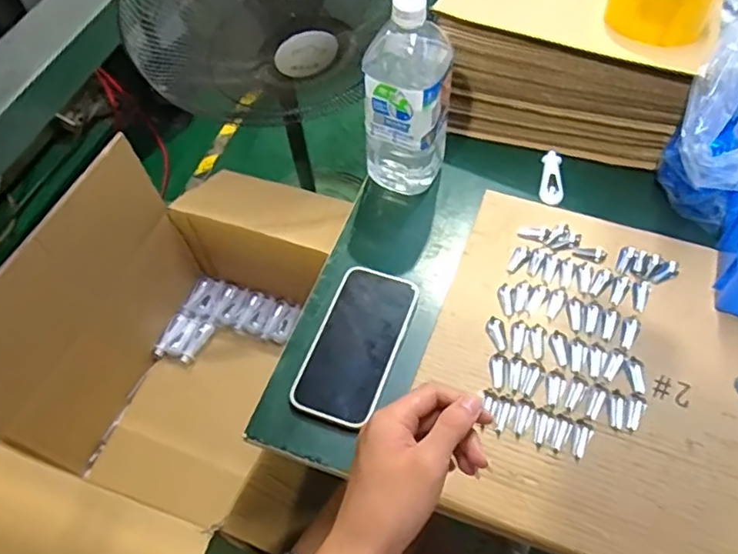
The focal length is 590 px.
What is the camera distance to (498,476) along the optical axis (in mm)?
520

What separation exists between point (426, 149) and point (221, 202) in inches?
16.65

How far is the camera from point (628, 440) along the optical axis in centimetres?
52.5

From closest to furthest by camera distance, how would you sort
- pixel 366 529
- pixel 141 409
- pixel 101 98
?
1. pixel 366 529
2. pixel 141 409
3. pixel 101 98

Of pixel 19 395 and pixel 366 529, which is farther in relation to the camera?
pixel 19 395

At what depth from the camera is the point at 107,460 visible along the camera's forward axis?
0.920 metres

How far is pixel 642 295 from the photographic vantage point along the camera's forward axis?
0.596m

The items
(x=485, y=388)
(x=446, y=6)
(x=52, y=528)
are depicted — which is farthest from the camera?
(x=52, y=528)

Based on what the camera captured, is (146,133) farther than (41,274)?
Yes

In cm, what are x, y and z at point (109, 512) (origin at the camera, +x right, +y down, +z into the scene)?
(-30.1, 27.5, 70.1)

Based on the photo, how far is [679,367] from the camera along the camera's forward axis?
55.9 cm

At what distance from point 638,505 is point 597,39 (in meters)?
0.471

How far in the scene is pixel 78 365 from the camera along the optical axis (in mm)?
828

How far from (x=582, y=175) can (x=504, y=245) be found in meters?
0.152

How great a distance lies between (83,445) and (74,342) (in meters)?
0.178

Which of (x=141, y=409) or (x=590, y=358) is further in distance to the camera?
(x=141, y=409)

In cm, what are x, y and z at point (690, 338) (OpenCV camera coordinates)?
(32.0, 6.1, 57.1)

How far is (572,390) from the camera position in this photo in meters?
0.551

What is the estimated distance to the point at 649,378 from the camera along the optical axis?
55.5 centimetres

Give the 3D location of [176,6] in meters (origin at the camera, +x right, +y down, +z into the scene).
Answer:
(-0.279, -0.393, 0.873)

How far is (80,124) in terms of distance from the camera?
1.708 metres

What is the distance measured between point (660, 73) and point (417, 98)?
26.8cm

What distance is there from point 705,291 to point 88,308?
0.758 meters
